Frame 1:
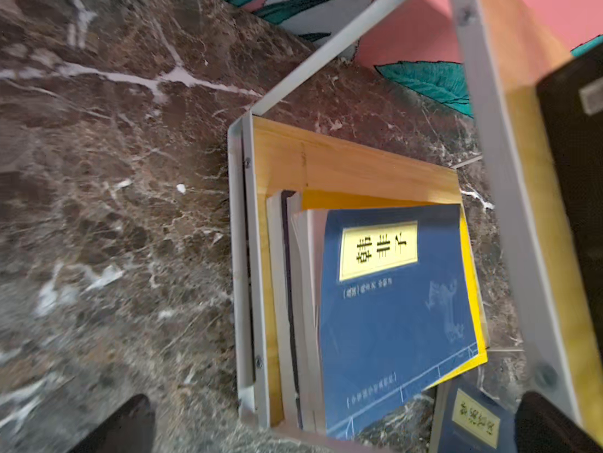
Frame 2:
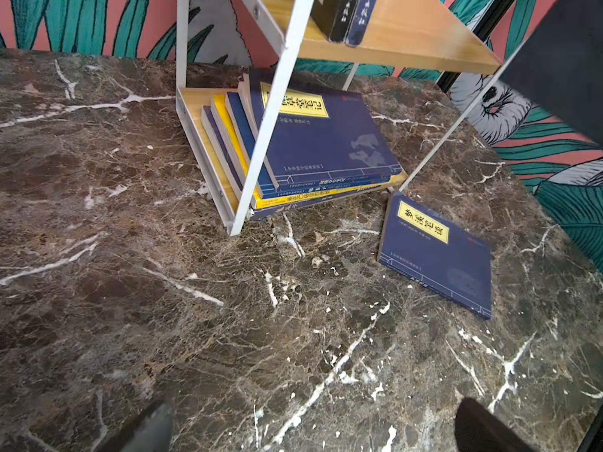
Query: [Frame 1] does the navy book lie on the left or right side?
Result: Right.
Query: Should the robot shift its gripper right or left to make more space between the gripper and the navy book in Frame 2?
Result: Left.
